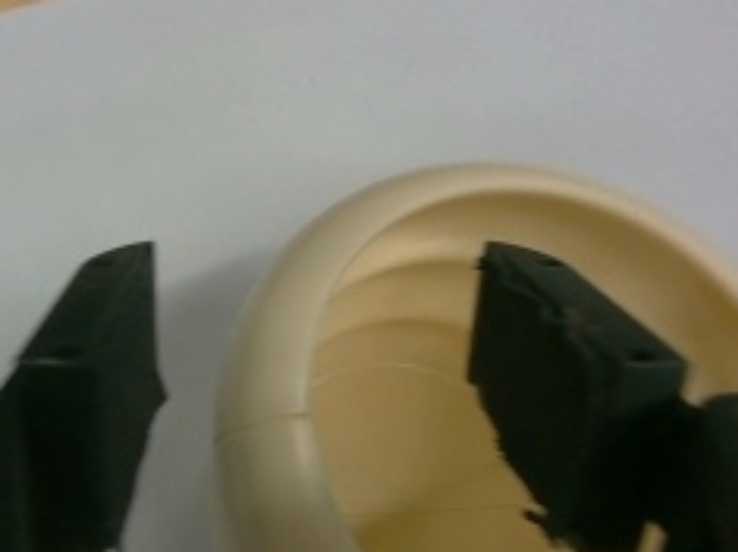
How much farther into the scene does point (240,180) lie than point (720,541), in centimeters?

16.2 cm

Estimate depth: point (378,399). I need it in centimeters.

20.4 cm

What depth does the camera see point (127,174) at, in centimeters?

22.1 cm

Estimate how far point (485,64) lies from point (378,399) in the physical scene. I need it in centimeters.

14.8 cm

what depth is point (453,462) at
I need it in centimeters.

20.1 cm

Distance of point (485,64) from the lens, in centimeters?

27.9 cm

